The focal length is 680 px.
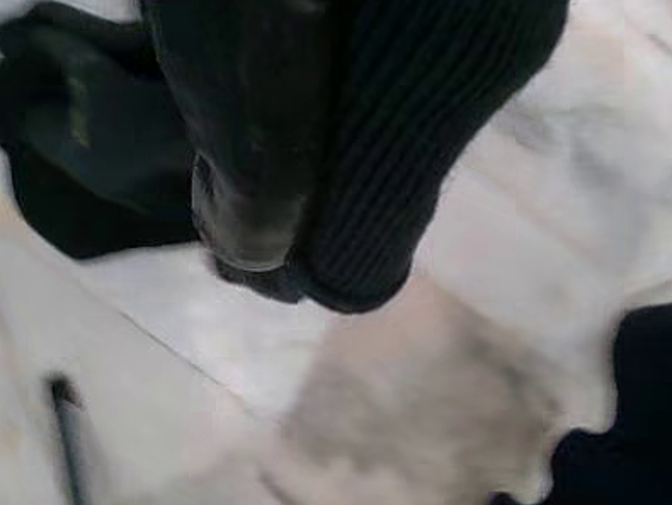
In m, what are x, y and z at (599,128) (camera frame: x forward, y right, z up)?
(0.689, 0.261, 0.123)

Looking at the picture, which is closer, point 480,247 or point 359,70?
point 359,70

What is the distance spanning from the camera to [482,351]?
0.698 meters

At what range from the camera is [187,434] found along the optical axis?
2.143ft

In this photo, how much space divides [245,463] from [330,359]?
5.40 inches

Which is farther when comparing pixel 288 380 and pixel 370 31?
pixel 288 380

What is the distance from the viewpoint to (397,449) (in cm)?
71.2

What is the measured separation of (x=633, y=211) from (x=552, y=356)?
168mm

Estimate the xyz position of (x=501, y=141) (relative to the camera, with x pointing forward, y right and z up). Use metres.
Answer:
(0.673, 0.160, 0.108)

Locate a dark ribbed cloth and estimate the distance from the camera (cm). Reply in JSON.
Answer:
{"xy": [432, 104], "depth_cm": 6.5}

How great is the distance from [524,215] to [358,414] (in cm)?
26.0

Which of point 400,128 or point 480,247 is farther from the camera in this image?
point 480,247

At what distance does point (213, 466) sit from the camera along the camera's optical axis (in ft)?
2.177

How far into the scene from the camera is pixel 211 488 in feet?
2.189

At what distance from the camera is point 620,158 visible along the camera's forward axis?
2.294ft

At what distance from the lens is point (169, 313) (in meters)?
0.633

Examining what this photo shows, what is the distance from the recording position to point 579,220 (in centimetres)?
69.1

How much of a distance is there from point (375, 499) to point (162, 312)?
0.307 m
